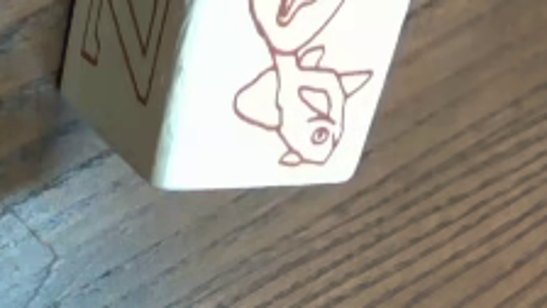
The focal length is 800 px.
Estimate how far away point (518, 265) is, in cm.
18.8
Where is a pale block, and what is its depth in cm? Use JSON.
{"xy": [238, 8], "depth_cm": 8.1}
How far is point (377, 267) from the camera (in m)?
0.161
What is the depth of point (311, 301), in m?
0.155
